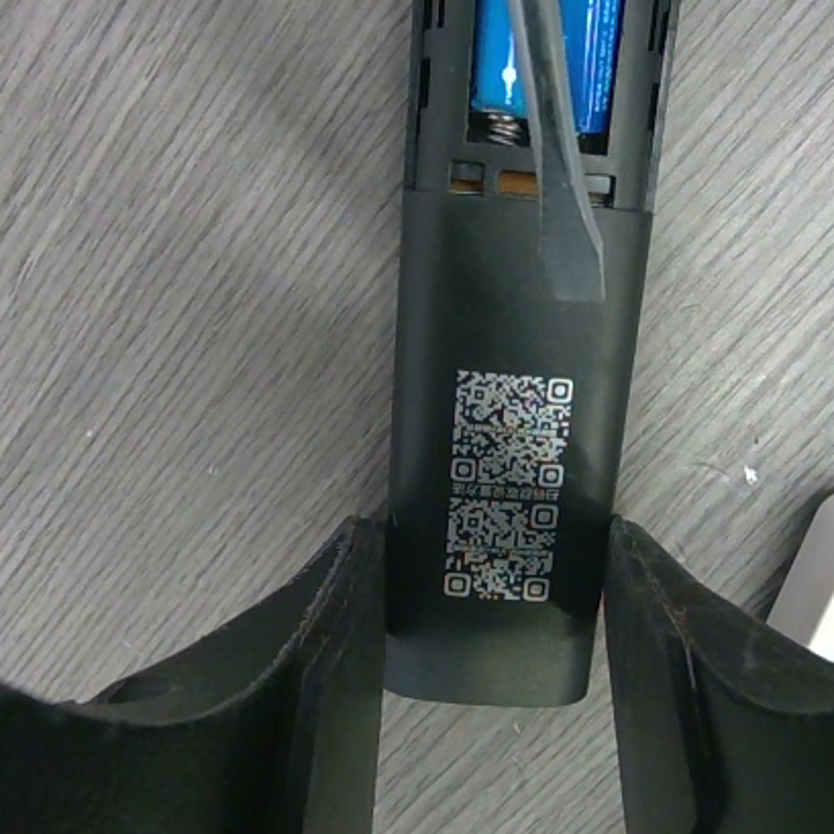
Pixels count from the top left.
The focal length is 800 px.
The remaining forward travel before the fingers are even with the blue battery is 3.6 cm.
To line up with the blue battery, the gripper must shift right.
